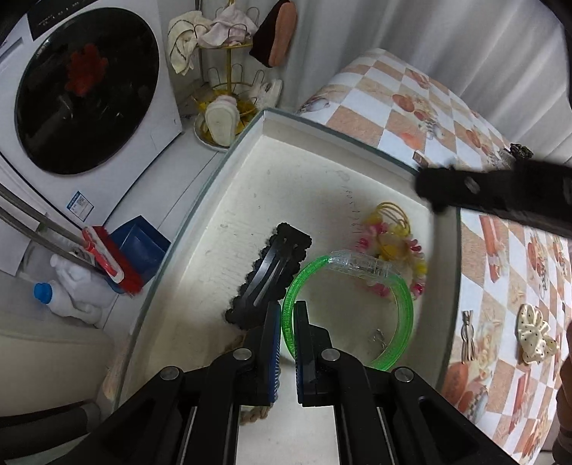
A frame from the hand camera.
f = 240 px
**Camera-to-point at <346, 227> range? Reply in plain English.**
Close to 7.6 inches.

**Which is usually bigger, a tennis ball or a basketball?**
A basketball

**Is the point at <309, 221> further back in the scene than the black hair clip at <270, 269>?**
yes

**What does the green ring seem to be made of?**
Shiny glass or plastic

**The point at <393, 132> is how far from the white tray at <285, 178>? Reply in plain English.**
My estimate is 6.9 inches.

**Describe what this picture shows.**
A black gripper is over a pale tray holding a green ring, a black hair clip and some colourful bands, with a checked, flowery cloth on the right and a front-loading washing machine on the left.

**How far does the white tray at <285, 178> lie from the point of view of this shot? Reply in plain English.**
It's roughly 8.1 inches from the lens.

